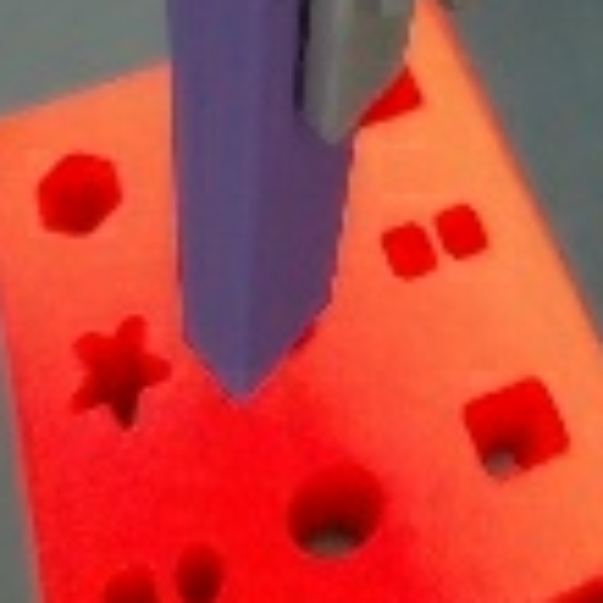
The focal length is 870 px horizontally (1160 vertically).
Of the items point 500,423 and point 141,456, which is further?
point 500,423

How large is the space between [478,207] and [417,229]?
1.12 inches

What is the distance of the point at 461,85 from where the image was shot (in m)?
0.412

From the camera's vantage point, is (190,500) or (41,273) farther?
(41,273)

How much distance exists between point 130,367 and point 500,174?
0.175 metres

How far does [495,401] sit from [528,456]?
0.106 feet

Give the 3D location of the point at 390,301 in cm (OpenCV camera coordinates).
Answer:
(3.6, 0.0, 36.3)

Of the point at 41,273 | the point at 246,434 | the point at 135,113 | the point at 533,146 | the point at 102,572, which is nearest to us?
the point at 102,572

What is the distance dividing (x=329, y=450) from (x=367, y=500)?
22 millimetres

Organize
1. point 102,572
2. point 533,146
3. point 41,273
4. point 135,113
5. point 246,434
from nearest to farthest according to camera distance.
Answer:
point 102,572, point 246,434, point 41,273, point 135,113, point 533,146

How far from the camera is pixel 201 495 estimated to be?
0.324 meters

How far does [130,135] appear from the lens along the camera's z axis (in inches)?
15.31

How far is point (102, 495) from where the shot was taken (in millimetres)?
321

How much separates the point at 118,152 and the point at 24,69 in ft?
0.388

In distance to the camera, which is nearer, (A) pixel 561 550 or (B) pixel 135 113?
(A) pixel 561 550

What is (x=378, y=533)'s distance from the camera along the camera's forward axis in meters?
0.324

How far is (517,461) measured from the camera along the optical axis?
0.381 meters

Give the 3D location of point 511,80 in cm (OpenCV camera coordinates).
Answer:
(11.6, -9.2, 48.3)

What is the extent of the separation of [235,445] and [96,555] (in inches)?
2.33

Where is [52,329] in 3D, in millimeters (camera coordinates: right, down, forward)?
(-101, 8, 347)

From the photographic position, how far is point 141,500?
322 mm

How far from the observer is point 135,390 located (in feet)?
1.224

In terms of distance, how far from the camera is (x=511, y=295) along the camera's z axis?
0.368 metres
